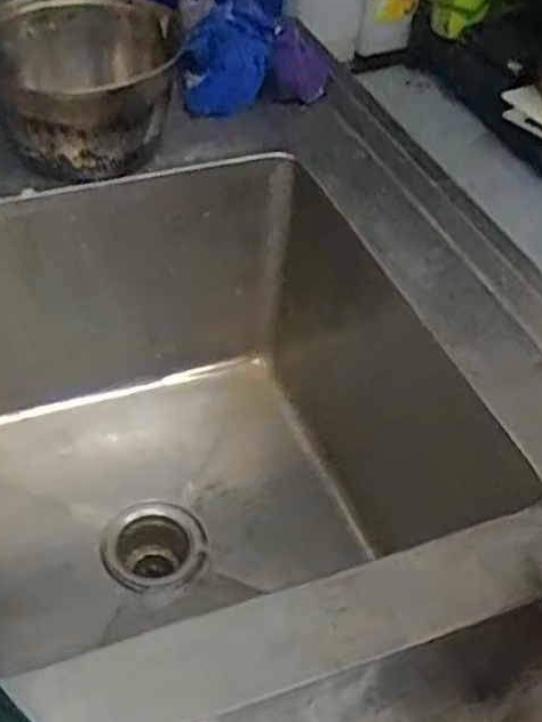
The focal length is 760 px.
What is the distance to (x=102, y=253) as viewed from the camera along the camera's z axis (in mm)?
828

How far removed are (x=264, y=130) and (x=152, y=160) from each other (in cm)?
14.3

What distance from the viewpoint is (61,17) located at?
2.572ft

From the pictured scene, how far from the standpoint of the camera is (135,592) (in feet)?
2.538

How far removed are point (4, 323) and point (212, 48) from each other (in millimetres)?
379

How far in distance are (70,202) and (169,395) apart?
282 mm

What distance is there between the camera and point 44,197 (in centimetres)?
73.2

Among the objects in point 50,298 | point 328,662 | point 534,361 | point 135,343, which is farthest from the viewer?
point 135,343

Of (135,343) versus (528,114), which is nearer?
(135,343)

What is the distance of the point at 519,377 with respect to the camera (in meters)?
0.654

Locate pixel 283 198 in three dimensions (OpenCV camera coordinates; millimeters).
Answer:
(12, -180, 872)

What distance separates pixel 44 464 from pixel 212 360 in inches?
10.81

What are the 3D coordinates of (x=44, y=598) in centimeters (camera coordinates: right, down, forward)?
(-23.8, 24.8, 75.9)

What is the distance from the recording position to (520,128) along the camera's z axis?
262.8 centimetres

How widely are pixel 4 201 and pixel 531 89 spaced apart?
7.629ft

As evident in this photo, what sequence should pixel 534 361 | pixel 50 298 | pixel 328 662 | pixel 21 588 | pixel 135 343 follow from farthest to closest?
pixel 135 343 > pixel 50 298 > pixel 21 588 > pixel 534 361 > pixel 328 662

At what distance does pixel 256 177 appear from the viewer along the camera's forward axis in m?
0.835

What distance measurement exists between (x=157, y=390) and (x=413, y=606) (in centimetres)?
55.1

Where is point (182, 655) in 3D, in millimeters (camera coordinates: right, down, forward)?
(-51, 169, 418)

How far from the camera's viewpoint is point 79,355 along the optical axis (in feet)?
3.029

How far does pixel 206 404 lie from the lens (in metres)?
0.952

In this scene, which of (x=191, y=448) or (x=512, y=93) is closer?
(x=191, y=448)

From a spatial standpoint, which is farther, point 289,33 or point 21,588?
point 289,33
